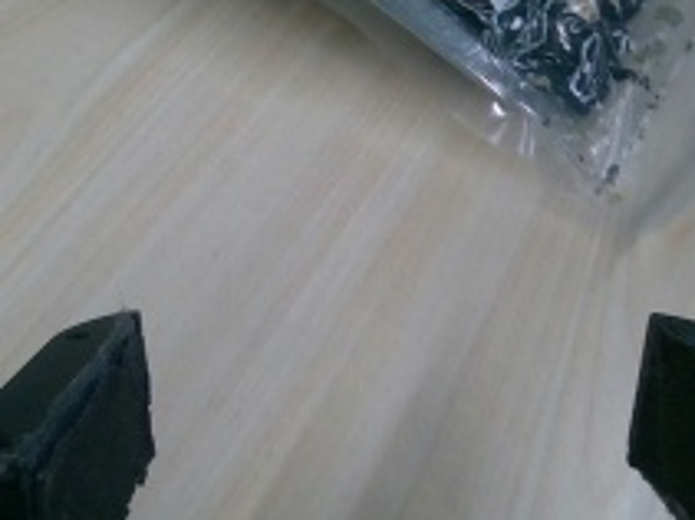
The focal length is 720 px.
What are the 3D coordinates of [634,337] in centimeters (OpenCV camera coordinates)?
(7.1, 2.0, 17.9)

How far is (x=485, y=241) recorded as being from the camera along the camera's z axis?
0.190 m

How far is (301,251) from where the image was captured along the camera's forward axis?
0.179 meters

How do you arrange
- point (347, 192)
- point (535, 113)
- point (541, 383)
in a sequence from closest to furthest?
point (541, 383), point (347, 192), point (535, 113)

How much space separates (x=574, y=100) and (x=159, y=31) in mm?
128

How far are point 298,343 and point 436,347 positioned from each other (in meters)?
0.033

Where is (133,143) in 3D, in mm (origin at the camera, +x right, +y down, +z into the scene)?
(-57, -31, 192)

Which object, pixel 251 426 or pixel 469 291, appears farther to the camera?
pixel 469 291

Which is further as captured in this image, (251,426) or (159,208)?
(159,208)

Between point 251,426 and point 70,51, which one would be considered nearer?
point 251,426

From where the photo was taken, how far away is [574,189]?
0.673 feet

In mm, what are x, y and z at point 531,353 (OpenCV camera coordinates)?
(44, 23, 172)

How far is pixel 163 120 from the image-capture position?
0.651 ft

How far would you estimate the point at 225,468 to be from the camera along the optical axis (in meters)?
0.145

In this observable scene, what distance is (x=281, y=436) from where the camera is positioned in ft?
0.496

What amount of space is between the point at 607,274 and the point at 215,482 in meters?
0.114

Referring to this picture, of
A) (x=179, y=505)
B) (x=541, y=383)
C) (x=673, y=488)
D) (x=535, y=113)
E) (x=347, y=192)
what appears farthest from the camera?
(x=535, y=113)

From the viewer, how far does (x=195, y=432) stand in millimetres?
149

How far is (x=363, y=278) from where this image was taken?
0.178 metres

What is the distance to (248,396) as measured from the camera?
0.155 meters

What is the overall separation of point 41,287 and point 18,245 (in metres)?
0.014

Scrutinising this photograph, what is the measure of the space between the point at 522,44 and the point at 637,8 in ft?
0.186
